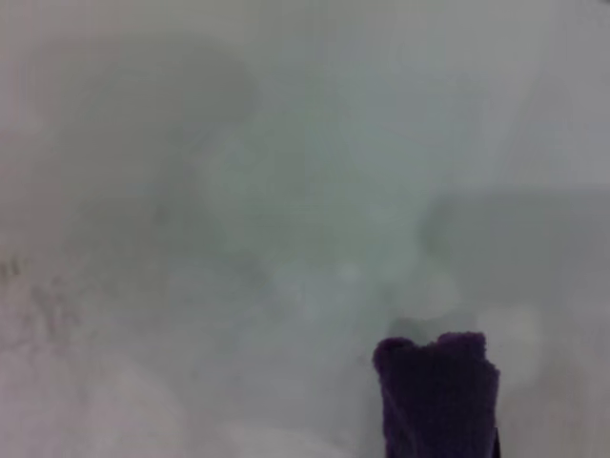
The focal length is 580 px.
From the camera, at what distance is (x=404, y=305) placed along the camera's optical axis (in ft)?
0.768

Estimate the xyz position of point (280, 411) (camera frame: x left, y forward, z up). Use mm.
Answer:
(12, 224, -70)

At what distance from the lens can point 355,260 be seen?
9.34 inches

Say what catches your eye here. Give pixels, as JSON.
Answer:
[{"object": "pale table", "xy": [285, 191]}, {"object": "purple rag", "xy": [438, 397]}]

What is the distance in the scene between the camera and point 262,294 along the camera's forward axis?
0.234 metres

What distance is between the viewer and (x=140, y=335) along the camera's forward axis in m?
0.230

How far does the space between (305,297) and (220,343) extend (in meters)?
0.038

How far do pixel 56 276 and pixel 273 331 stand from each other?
0.297 feet

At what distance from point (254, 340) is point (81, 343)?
2.69 inches

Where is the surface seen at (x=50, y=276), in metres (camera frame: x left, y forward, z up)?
(0.105, 0.236, -0.019)

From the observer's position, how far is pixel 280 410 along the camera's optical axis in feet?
0.736

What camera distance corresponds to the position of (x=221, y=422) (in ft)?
0.732

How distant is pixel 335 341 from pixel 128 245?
3.67 inches

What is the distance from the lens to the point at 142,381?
226 mm

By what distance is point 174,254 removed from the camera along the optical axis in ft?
0.776
